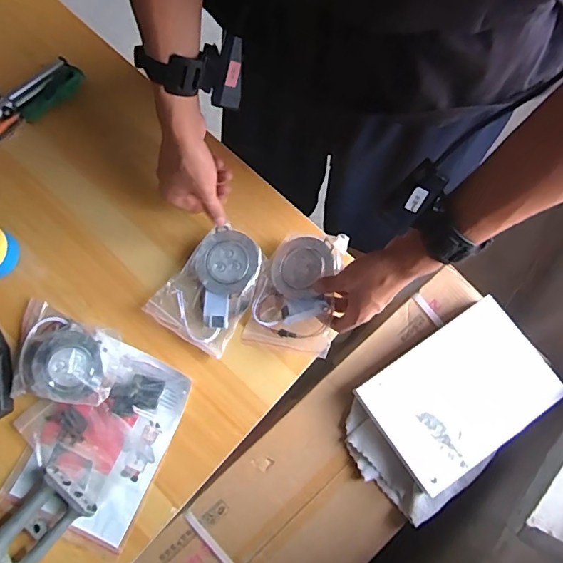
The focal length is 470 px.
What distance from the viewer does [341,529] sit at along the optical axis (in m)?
0.787

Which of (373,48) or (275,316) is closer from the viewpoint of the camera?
(373,48)

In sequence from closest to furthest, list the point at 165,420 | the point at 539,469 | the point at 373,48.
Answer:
the point at 373,48 < the point at 165,420 < the point at 539,469

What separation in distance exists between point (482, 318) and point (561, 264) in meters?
0.567

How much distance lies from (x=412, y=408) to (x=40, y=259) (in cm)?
60.1

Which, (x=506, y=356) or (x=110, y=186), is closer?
(x=110, y=186)

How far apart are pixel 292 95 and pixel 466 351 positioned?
0.530 m

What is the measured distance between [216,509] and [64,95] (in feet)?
2.226

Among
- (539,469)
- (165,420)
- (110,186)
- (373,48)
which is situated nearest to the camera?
(373,48)

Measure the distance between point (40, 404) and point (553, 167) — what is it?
0.589 metres

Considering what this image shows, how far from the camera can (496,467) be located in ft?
2.710

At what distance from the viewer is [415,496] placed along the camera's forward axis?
2.571ft

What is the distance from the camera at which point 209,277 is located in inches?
23.34

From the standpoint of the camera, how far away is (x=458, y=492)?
2.552ft

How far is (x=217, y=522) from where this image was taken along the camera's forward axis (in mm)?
785

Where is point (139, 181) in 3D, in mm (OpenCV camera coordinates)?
(-200, -141, 665)

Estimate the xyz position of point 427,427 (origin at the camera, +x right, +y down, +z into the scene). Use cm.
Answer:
(23.7, 23.6, 76.8)

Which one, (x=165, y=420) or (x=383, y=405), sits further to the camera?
(x=383, y=405)

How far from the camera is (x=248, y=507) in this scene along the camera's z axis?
795 mm

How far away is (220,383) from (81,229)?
28.2cm

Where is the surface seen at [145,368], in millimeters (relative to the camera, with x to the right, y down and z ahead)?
(-167, 107, 581)

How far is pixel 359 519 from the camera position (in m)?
0.790

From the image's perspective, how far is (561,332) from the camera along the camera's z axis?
39.65 inches
